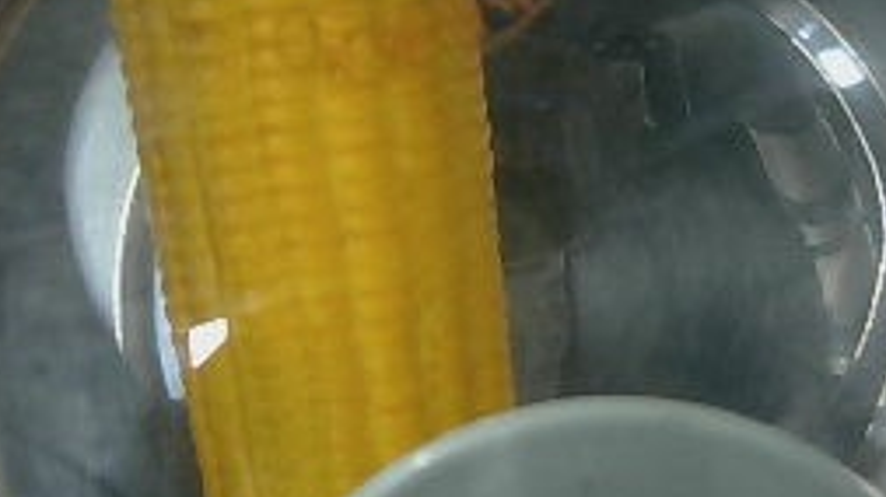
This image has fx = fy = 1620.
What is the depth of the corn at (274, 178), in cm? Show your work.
Real size ≈ 4.6 cm
Opposite edges: (150, 202), (490, 138)
Apparent size = √((490 − 150)² + (202 − 138)²) = 346 px
Distance from the camera = focal length × real size / apparent size = 1620 × 4.6 / 346 = 21.5 cm
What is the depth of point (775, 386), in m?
0.277
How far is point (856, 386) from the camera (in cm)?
27.4
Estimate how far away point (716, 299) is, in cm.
27.8
